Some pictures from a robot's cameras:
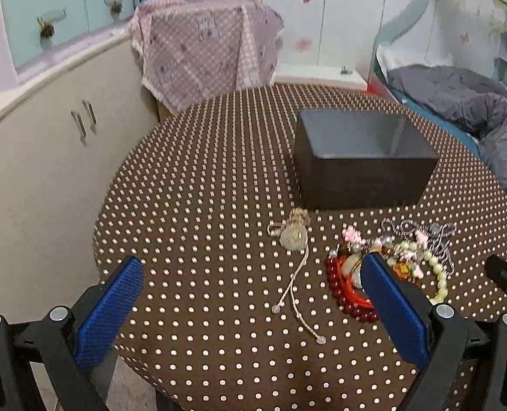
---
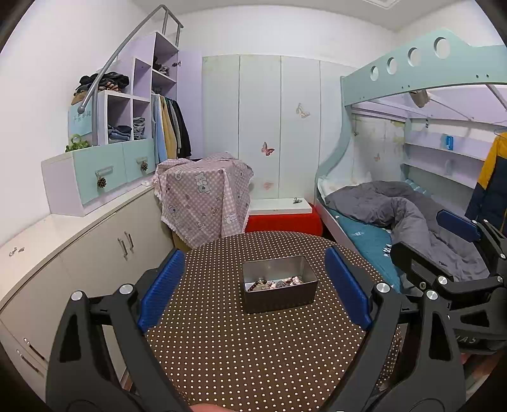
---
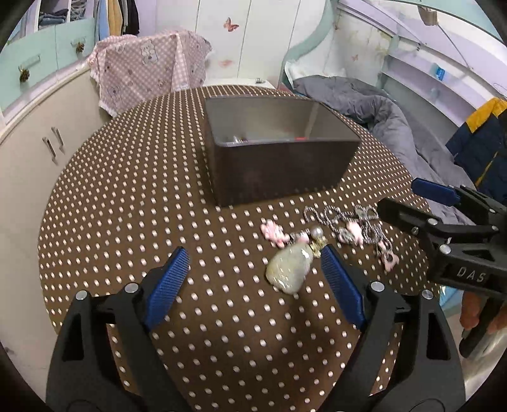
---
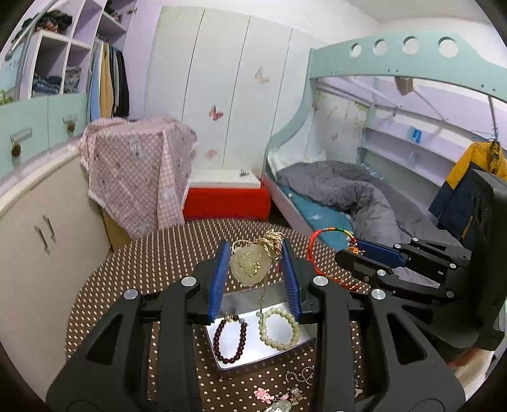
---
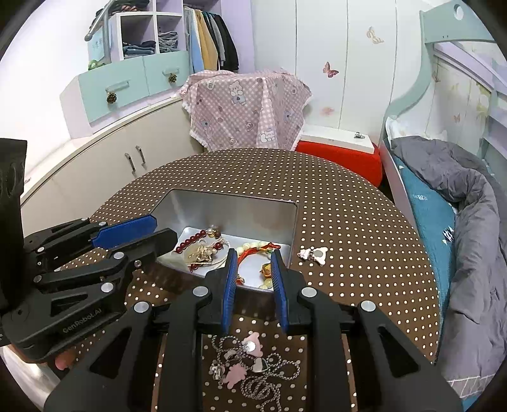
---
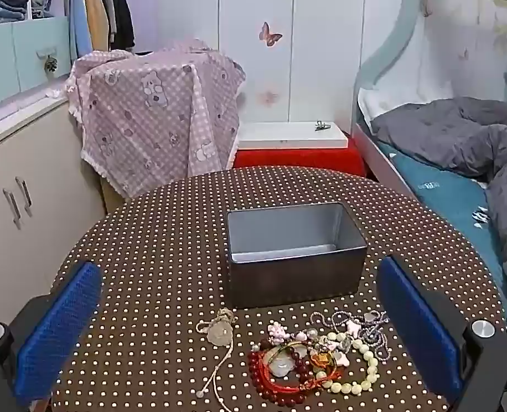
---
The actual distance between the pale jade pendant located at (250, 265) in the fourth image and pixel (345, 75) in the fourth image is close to 1.42 m.
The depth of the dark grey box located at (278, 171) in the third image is 0.16 m.
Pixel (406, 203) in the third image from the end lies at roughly 1.07 m from the camera.
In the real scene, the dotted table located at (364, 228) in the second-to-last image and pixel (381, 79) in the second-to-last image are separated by 1.50 m, point to point.
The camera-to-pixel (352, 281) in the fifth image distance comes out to 0.18 m.
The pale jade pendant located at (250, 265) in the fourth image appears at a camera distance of 0.12 m.
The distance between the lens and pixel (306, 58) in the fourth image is 1.41 m.
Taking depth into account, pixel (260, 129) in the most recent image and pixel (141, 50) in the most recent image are 0.75 m apart.
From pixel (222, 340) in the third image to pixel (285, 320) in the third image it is 0.04 m.
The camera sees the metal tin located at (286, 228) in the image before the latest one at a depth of 0.20 m.
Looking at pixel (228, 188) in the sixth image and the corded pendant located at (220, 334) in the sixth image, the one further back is pixel (228, 188) in the sixth image.
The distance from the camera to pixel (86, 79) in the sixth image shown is 1.04 m.
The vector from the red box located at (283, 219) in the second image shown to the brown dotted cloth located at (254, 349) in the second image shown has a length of 1.40 m.
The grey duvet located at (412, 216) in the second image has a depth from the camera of 0.83 m.
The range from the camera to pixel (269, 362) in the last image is 0.28 m.
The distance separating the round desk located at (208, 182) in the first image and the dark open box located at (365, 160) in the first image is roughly 0.17 m.
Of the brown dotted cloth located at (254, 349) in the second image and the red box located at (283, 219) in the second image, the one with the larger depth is the red box.
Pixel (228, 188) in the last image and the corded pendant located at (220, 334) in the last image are 0.30 m apart.
